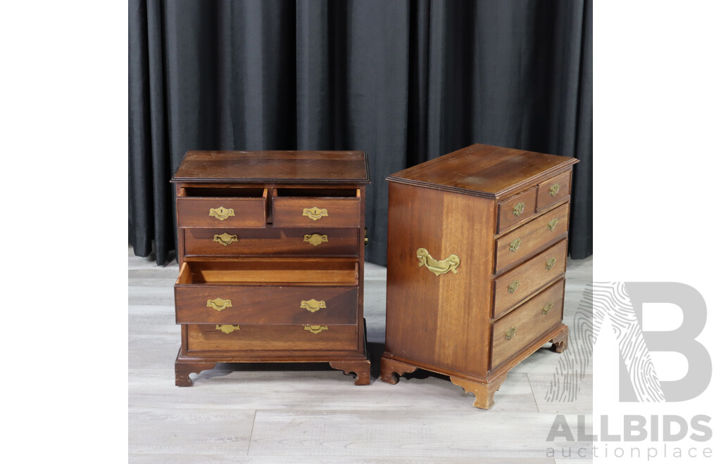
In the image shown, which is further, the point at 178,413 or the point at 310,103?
the point at 310,103

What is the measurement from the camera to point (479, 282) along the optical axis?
7.18 feet

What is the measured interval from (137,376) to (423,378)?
2.69 ft

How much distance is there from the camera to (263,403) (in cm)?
228

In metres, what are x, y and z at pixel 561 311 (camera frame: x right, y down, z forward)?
(0.62, 0.24, 2.58)

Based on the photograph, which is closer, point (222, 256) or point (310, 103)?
point (222, 256)

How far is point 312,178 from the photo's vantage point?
2.25 metres

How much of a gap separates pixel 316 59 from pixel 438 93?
46cm

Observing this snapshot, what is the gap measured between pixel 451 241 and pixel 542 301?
43cm

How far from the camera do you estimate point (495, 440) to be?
2117mm

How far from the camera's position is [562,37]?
3.07m

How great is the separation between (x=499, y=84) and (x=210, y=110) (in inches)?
42.6

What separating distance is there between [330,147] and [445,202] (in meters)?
1.09

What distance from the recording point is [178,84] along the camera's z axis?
305cm

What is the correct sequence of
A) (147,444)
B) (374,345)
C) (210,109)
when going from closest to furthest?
(147,444)
(374,345)
(210,109)

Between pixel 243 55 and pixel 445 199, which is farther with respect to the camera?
pixel 243 55

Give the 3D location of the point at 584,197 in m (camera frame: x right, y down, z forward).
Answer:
(0.87, -0.13, 3.26)

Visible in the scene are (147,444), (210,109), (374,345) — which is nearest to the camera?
(147,444)

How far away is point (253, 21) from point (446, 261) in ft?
4.22

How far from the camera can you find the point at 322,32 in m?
2.99

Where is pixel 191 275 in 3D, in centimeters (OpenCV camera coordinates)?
(-48, 12, 238)

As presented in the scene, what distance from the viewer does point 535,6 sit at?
3.09 meters

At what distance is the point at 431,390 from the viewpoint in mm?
2365
